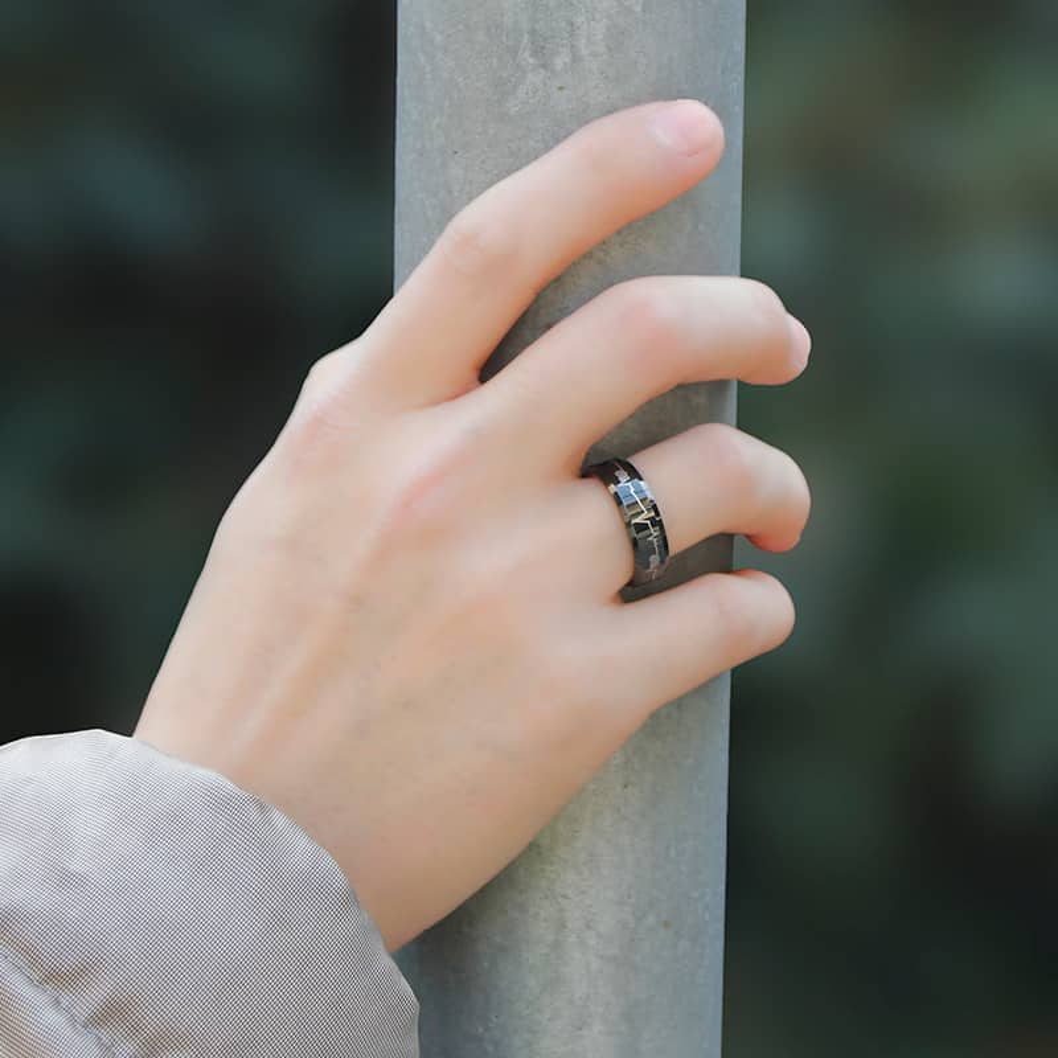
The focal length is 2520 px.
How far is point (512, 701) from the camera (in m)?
0.403
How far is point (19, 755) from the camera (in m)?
0.403
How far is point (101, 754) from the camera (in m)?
0.399
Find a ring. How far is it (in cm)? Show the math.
Pixel: (636, 517)
Edge pixels: (612, 459), (660, 575)
Size in the image = sqrt((660 - 612)^2 + (575 - 459)^2) = 126 px
True size ≈ 2.0 cm
Depth = focal length * true size / size in the image = 2520 * 2.0 / 126 = 40.0 cm
